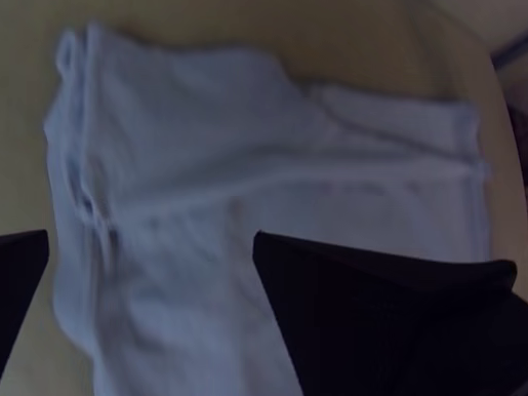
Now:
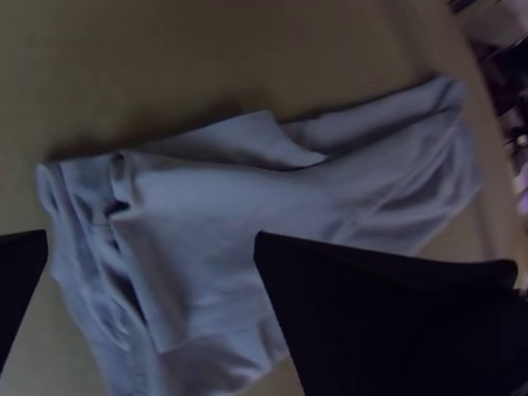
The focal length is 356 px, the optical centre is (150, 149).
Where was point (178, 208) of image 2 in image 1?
[171, 106]
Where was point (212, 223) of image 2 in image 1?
[200, 129]
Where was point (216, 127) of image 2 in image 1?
[220, 55]
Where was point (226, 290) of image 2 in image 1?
[200, 197]
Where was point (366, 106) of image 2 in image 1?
[378, 97]
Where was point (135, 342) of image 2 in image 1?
[98, 216]
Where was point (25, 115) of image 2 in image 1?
[61, 11]
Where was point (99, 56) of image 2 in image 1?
out of view
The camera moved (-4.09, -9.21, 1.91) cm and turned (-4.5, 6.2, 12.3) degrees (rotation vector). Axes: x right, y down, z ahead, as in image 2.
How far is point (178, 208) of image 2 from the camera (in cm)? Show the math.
Match in image 1: (171, 106)
Lens distortion: small
Corrected for the turn = (171, 106) rotated by (4.5, -6.2, -12.3) degrees = (120, 78)
Shift in y = 78 − 208 = -130 px
Pixels from centre = 78 − 149 = -71 px
Depth = (focal length × move down − pixels from centre × move ahead) ÷ shift = (356 × (-9.21) − (-71) × 1.91) ÷ (-130) = (-3278.76 − (-135.61)) ÷ (-130) = -3143.15 ÷ (-130) = 24.2 cm
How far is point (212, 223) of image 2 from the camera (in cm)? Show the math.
Match in image 1: (200, 129)
Lens distortion: small
Corrected for the turn = (200, 129) rotated by (4.5, -6.2, -12.3) degrees = (153, 95)
Shift in y = 95 − 223 = -128 px
Pixels from centre = 95 − 149 = -54 px
Depth = (focal length × move down − pixels from centre × move ahead) ÷ shift = (356 × (-9.21) − (-54) × 1.91) ÷ (-128) = (-3278.76 − (-103.14)) ÷ (-128) = -3175.62 ÷ (-128) = 24.8 cm
